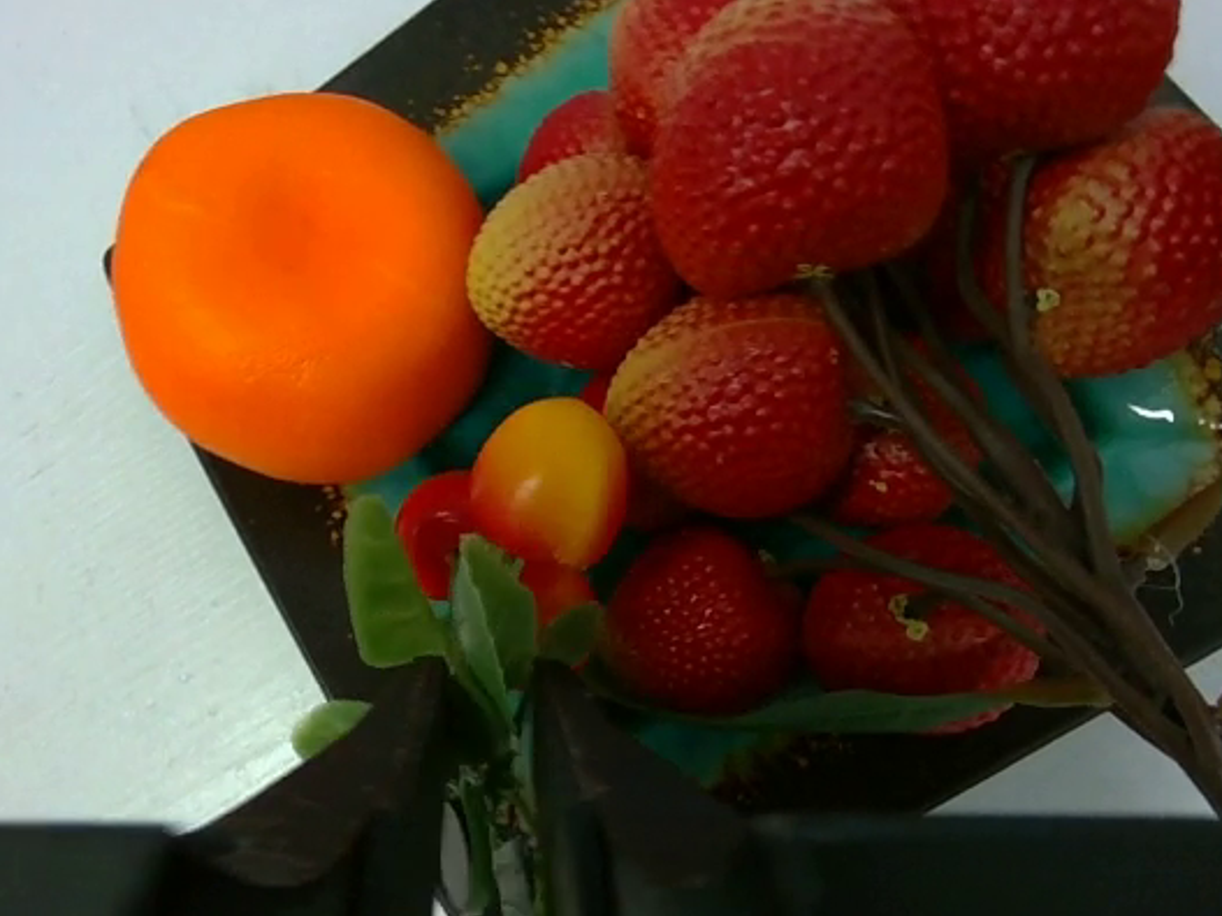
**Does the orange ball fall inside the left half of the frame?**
yes

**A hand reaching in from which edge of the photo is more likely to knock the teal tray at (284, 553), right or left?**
left

